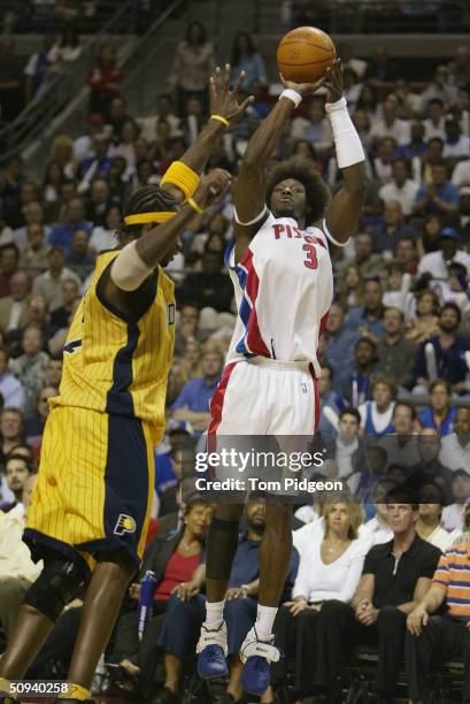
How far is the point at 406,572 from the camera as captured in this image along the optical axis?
10.2 metres

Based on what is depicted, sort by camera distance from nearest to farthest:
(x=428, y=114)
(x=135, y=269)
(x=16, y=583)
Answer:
1. (x=135, y=269)
2. (x=16, y=583)
3. (x=428, y=114)

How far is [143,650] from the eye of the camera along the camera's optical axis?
34.7ft

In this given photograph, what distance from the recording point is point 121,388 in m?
6.29

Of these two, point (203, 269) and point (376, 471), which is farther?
point (203, 269)

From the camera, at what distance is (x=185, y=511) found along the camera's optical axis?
1108 cm

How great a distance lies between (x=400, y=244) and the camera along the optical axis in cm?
1484

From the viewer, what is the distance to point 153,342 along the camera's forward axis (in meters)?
6.40

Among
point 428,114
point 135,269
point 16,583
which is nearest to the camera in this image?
point 135,269

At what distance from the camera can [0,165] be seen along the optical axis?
20656 mm

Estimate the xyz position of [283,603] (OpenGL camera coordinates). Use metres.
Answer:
(0.37, -1.93, -10.42)

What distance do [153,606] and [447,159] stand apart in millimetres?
8267

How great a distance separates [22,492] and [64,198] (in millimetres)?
7494

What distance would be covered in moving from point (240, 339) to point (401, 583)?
12.1 feet

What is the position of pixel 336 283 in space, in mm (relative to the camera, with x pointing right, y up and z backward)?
(1109, 750, -14875)

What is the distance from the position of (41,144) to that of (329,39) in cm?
1377

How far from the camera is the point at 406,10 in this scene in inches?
831

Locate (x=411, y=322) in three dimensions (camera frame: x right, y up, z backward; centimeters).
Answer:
(179, 30, -1373)

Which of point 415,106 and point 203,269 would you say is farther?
point 415,106

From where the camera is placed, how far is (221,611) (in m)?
7.20

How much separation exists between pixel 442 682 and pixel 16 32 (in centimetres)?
1621

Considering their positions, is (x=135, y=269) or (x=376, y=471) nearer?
(x=135, y=269)

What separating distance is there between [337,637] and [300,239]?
3.80 metres
